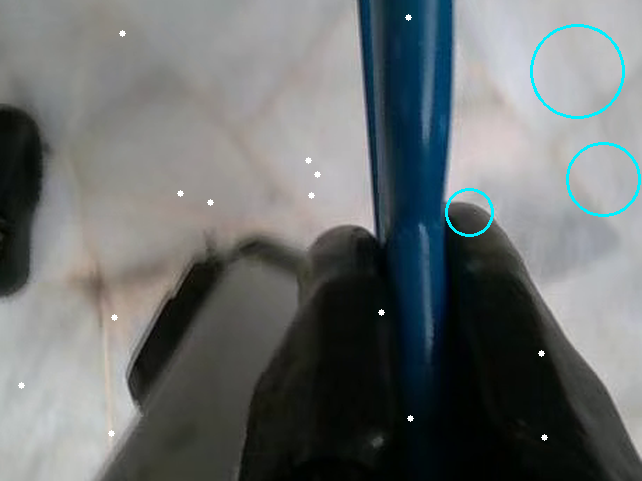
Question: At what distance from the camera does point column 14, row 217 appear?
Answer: 0.558 metres.

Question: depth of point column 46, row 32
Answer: 0.571 metres.

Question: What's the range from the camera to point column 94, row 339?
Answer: 0.597 metres.

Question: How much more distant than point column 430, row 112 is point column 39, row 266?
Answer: 0.514 metres.

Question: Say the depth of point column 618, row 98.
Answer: 0.638 metres.

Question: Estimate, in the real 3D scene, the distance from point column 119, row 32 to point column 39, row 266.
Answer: 0.253 metres.

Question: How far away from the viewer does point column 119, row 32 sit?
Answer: 0.578 metres.

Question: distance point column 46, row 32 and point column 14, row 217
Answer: 0.188 metres.

